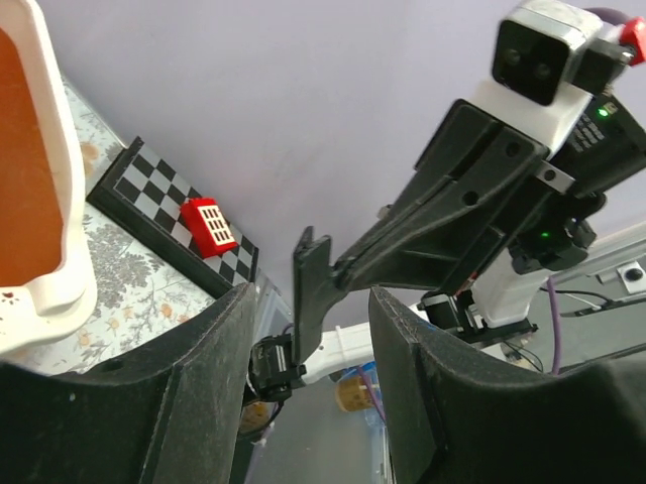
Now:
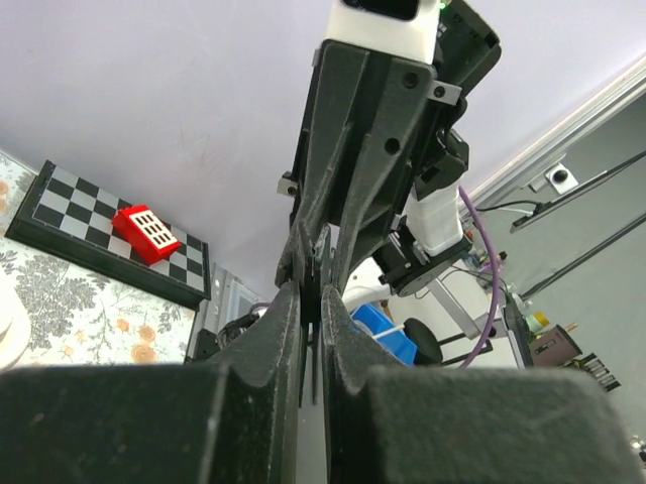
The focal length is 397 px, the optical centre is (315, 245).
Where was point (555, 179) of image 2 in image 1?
[627, 277]
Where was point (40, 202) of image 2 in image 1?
[124, 175]
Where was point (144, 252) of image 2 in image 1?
[202, 245]
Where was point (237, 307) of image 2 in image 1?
[271, 317]
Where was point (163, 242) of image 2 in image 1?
[222, 239]
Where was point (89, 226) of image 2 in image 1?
[159, 207]
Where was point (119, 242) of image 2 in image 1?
[182, 229]
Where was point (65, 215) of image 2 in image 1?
[141, 192]
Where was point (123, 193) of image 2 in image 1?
[195, 182]
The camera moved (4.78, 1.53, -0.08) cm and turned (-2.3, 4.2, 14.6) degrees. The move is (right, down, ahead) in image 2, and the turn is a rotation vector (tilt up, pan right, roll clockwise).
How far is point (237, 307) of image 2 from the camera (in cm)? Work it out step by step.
Match in image 1: (271, 317)
Lens distortion: small
Corrected for the turn = (271, 317) rotated by (2.3, -4.2, -14.6) degrees = (260, 314)
Parallax in x = 260 - 237 = 23 px
Pixels from centre = 260 - 315 = -55 px
Depth = (focal length × move right - pixels from centre × move ahead) / parallax = (397 × 4.78 - (-55) × (-0.08)) / 23 = (1897.66 - 4.4) / 23 = 1893.26 / 23 = 82.3 cm
